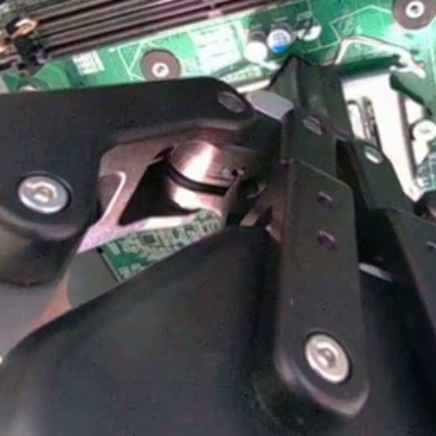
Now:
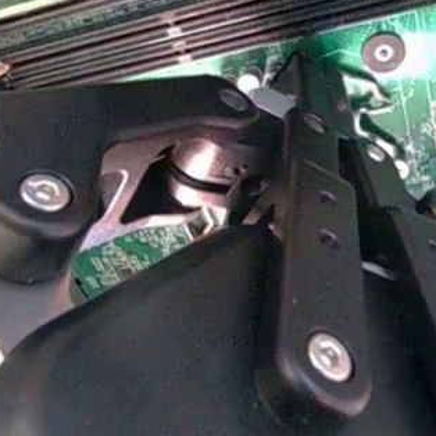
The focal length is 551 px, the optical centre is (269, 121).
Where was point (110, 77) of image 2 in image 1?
[137, 33]
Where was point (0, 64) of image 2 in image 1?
[27, 21]
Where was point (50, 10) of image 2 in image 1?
out of view
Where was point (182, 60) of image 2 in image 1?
[212, 15]
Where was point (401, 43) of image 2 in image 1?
out of view
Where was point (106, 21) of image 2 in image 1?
out of view
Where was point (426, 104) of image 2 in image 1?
out of view
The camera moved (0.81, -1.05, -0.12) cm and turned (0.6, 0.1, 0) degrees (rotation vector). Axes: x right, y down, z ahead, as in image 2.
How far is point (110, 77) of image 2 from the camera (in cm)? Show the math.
In image 1: (137, 33)
Lens distortion: small
With the camera's turn undone = (137, 33) rotated by (-0.6, -0.1, 0) degrees = (136, 39)
Parallax in y = 39 − 77 = -38 px
Pixels from centre = 39 − 121 = -82 px
Depth = (focal length × move down − pixels from centre × move ahead) ÷ parallax = (551 × (-1.05) − (-82) × (-0.12)) ÷ (-38) = (-578.55 − 9.84) ÷ (-38) = -588.39 ÷ (-38) = 15.5 cm
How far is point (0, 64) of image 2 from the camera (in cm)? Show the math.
In image 1: (27, 21)
Lens distortion: small
With the camera's turn undone = (27, 21) rotated by (-0.6, -0.1, 0) degrees = (26, 27)
Parallax in y = 27 − 64 = -37 px
Pixels from centre = 27 − 121 = -94 px
Depth = (focal length × move down − pixels from centre × move ahead) ÷ parallax = (551 × (-1.05) − (-94) × (-0.12)) ÷ (-37) = (-578.55 − 11.28) ÷ (-37) = -589.83 ÷ (-37) = 15.9 cm
